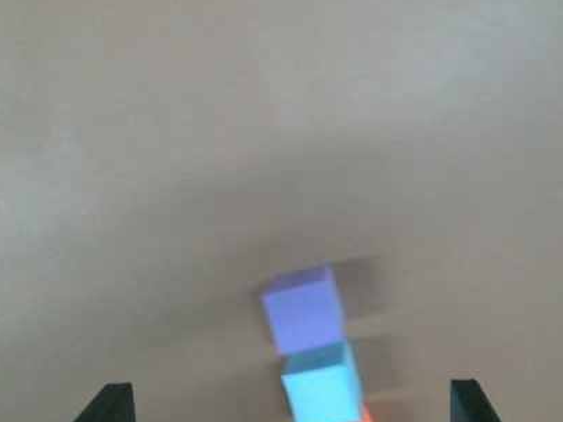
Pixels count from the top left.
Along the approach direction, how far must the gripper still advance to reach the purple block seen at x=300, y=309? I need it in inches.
Ignoring sideways offset, the purple block seen at x=300, y=309 is ahead of the fingertips along the approach axis by 12.8 in.
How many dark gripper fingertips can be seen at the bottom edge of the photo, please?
Two fingertips
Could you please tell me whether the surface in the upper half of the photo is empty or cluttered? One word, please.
Empty
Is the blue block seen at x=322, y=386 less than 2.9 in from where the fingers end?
No.
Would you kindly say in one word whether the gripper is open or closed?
Open
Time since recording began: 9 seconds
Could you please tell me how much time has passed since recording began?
It has been 9 seconds since recording began.
